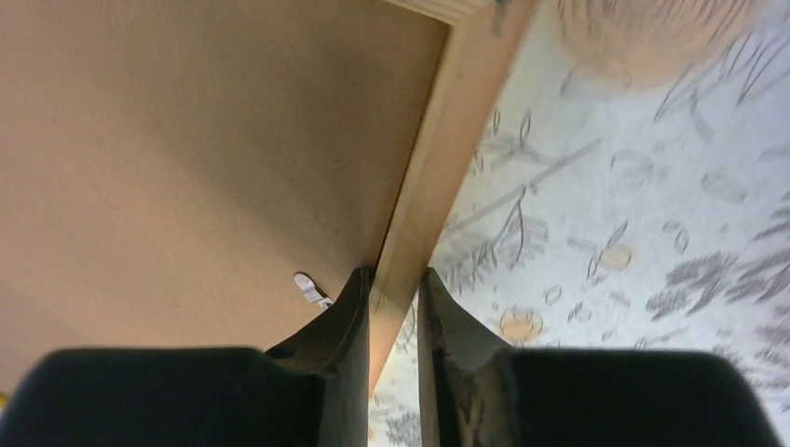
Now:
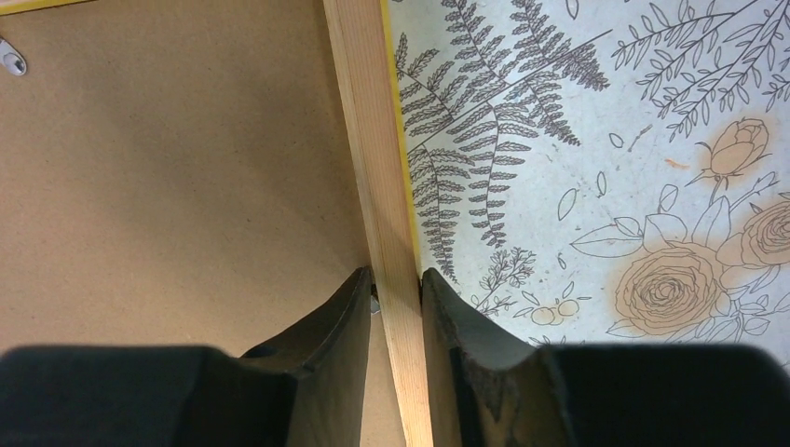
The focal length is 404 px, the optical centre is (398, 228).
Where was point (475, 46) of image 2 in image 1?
out of view
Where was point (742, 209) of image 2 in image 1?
out of view
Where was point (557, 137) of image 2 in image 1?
out of view
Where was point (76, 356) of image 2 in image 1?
on the gripper
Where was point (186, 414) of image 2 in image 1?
on the gripper
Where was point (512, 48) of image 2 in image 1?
out of view
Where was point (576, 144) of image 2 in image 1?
out of view
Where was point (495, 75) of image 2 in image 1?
out of view
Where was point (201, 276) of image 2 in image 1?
[50, 84]
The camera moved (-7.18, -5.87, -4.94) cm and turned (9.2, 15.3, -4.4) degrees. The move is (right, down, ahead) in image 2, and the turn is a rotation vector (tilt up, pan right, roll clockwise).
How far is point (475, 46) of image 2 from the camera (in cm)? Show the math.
Match in image 1: out of view, so can't triangulate
Estimated depth ≈ 12.3 cm
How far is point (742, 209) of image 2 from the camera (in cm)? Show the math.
Match in image 1: out of view, so can't triangulate
Estimated depth ≈ 14.0 cm
